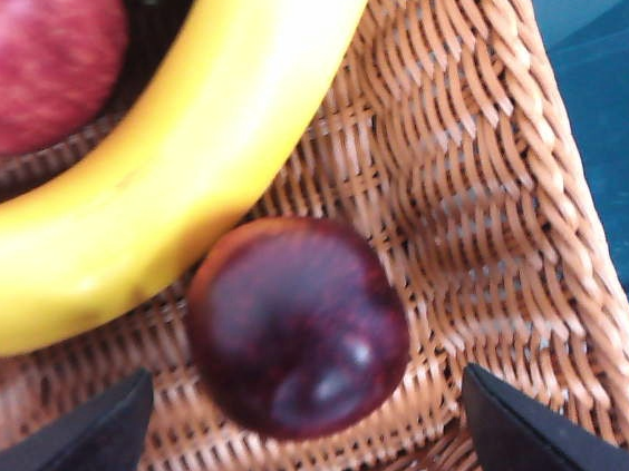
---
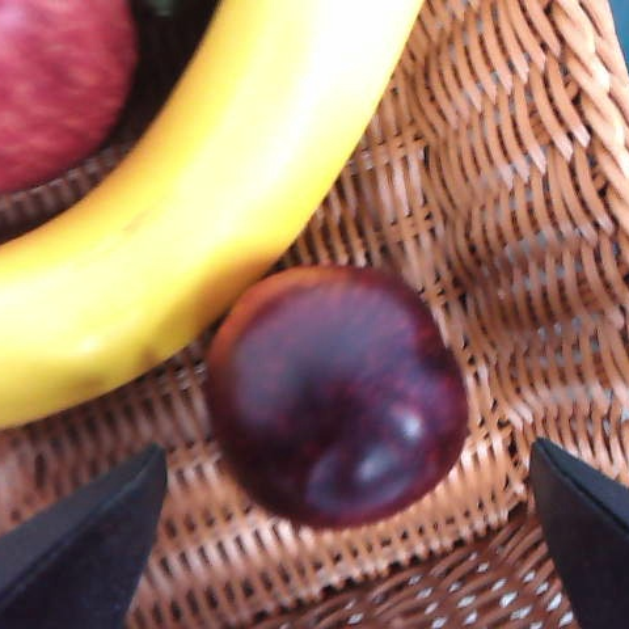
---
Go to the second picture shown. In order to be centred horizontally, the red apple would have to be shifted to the right.
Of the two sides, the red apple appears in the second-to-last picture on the left.
